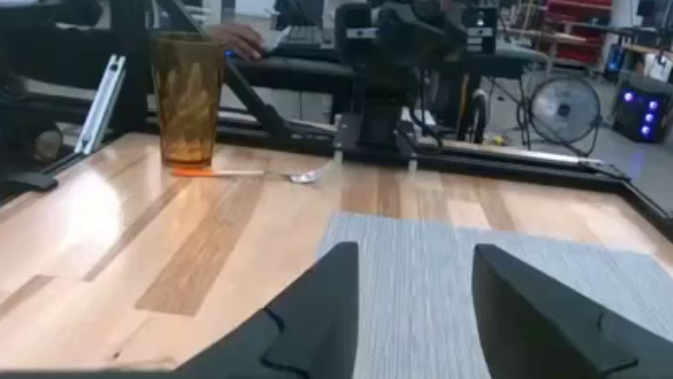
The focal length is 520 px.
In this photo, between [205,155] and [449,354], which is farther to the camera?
[205,155]

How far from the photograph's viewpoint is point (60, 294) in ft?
1.262

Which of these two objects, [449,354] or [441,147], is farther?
[441,147]

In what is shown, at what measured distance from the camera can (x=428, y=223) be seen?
0.569 metres

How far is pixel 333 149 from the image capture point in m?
0.742

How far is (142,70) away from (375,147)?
32.8 cm

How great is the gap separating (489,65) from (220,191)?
1.460 ft

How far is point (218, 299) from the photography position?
400mm

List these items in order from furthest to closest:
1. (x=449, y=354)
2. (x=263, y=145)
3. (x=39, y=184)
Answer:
(x=263, y=145) > (x=39, y=184) > (x=449, y=354)

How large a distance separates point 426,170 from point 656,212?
298mm

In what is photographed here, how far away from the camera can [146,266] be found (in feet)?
1.411

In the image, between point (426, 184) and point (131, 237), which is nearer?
point (131, 237)

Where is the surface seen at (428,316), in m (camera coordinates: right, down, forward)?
(0.072, 0.099, 0.407)

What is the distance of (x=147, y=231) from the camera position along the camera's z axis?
484mm

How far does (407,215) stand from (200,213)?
222mm

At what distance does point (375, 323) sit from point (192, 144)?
0.343m

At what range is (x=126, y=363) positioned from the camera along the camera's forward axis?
0.327 metres

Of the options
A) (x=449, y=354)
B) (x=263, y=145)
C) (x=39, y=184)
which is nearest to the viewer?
(x=449, y=354)

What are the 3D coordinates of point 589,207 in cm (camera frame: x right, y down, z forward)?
(33.6, 2.4, 67.4)

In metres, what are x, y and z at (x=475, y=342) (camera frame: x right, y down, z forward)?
(0.102, 0.113, 0.382)

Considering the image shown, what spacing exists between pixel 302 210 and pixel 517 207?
27.4 centimetres

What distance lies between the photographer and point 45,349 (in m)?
0.332

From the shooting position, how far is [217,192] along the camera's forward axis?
1.918 feet
